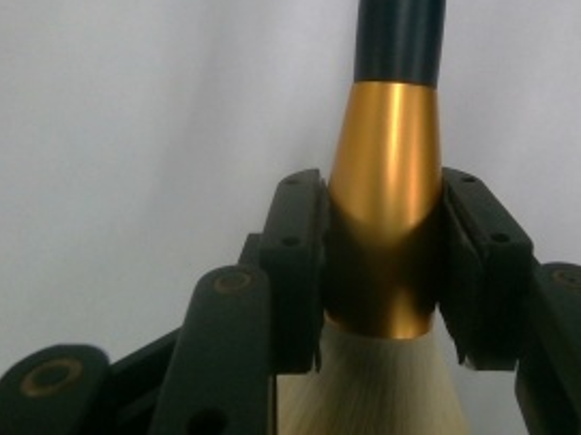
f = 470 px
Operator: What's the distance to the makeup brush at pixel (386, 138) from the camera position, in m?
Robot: 0.078 meters
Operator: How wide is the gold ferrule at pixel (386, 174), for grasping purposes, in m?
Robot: 0.019 meters
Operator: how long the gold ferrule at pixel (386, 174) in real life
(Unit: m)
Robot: 0.042 meters
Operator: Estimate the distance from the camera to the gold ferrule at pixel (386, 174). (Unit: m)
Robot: 0.078 meters
